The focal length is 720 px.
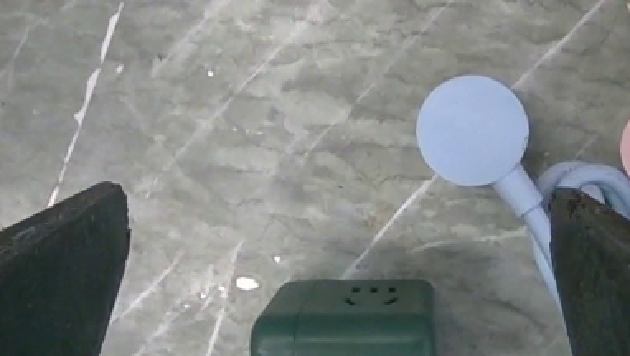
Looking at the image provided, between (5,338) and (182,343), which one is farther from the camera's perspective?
(182,343)

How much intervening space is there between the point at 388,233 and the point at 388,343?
0.197 ft

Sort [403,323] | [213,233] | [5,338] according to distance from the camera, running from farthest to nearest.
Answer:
[213,233], [403,323], [5,338]

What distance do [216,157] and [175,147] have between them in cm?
1.7

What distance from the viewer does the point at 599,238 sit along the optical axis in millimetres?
115

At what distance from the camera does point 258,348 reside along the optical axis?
0.227m

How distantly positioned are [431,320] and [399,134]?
7.4 cm

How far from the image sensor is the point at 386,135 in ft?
0.880

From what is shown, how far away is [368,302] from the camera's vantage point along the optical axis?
23.9 centimetres

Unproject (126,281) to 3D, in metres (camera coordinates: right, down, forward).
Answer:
(-0.074, 0.040, 0.291)

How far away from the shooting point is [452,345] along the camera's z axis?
273mm

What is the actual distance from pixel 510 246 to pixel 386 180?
0.052 m

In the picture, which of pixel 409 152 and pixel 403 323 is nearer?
pixel 403 323

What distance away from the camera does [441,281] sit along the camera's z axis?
0.271 m

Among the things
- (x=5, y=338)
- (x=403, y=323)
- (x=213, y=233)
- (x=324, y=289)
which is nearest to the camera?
(x=5, y=338)

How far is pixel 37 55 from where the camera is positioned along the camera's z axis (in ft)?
0.940

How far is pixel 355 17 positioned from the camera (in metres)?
0.265

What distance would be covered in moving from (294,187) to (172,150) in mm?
50

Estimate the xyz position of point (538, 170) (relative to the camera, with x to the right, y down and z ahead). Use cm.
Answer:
(8.3, -0.3, 26.1)

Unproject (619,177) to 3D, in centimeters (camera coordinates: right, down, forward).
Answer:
(10.5, 0.0, 24.1)

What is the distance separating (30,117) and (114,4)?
0.057m

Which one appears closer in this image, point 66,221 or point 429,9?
point 66,221

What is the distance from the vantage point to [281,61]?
0.271 m
